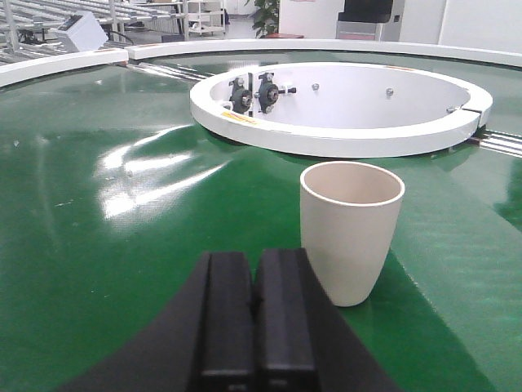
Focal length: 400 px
Q: Could you tell me the width of the cream cup? (Unit: inches) Tell me briefly.
A: Probably around 2.7 inches.
Q: How much distance separates the camera from the dark green conveyor? (Unit: inches) Answer in a sentence.
A: I'd estimate 18.7 inches.
Q: how long the cream cup is? (Unit: inches) Tell me briefly.
A: around 4.6 inches
Q: From where this photo was taken, how far away is the cream cup? (Unit: inches) Answer in a sentence.
A: The depth is 11.2 inches.
